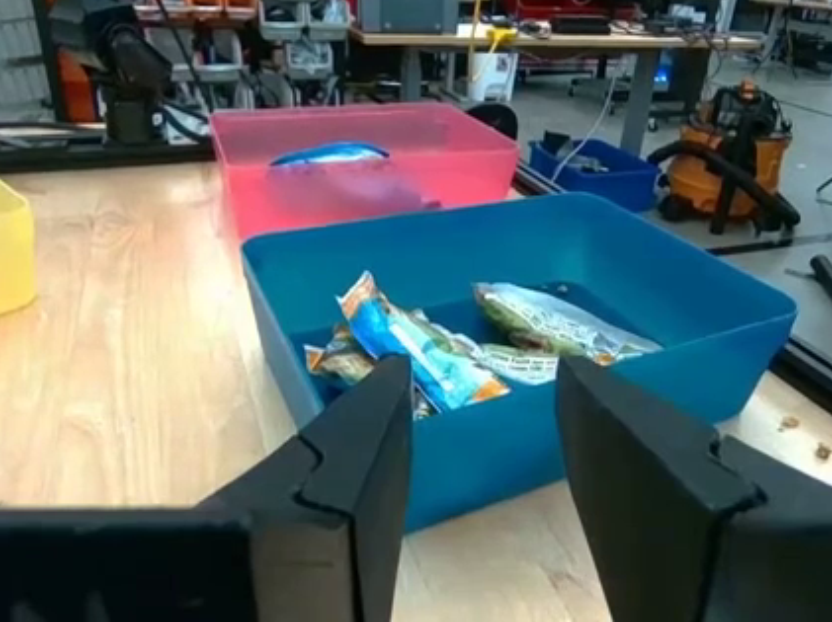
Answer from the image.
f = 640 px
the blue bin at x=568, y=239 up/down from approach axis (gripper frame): Down by 0.08 meters.
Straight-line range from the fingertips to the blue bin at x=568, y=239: 0.35 meters.
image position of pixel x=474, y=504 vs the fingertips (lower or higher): Lower.
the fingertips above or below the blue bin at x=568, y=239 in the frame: Below.
